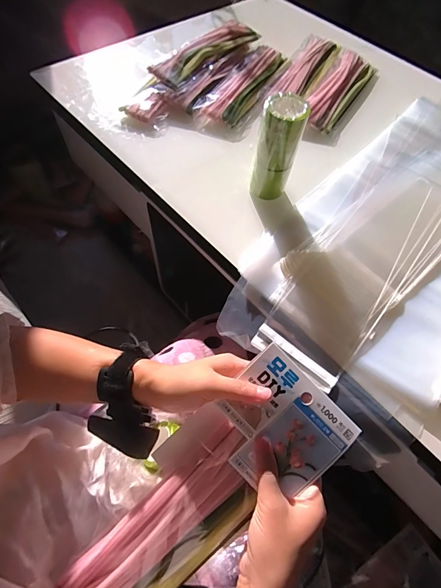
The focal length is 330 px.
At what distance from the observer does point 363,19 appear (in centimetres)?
152.3

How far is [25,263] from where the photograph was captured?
1124mm

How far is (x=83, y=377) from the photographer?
31.8 centimetres

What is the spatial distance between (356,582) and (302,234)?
0.705 m

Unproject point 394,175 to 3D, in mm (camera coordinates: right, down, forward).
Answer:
(323, -220, 609)

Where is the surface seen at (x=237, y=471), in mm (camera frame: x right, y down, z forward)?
(15, 159, 294)

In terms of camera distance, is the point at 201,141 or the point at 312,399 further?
the point at 201,141

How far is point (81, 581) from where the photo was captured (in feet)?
1.004

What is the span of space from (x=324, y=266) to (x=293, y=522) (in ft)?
1.097

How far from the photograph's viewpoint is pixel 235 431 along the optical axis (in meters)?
0.296

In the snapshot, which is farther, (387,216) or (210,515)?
(387,216)

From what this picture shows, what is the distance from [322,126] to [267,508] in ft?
2.239

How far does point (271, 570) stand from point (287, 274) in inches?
13.42

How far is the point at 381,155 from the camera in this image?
2.092 feet

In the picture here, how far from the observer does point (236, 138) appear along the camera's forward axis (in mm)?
657

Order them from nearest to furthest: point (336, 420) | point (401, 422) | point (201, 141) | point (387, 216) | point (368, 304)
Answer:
point (336, 420), point (401, 422), point (368, 304), point (387, 216), point (201, 141)

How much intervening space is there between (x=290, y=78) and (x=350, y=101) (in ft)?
0.476

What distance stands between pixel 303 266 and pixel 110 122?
0.496 m

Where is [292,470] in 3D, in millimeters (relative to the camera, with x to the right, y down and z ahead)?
(64, 155, 289)

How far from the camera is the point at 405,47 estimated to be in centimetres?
140.7

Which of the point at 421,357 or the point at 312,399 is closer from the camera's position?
the point at 312,399

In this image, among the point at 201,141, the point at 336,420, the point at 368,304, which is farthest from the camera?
the point at 201,141

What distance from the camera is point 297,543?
10.00 inches
